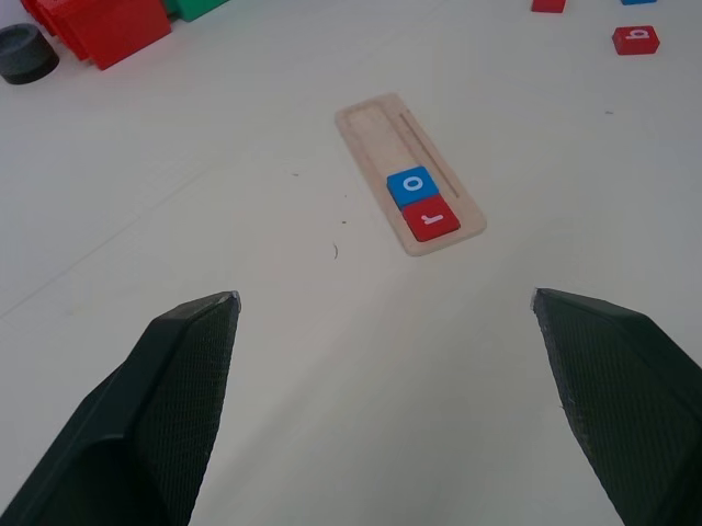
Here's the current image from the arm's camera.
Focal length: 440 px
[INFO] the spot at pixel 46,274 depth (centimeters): 31.9
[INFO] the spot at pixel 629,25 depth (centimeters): 39.1
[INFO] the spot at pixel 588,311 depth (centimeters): 8.2
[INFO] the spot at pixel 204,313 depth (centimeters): 8.3
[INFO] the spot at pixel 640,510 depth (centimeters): 6.7
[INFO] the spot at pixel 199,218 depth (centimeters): 33.1
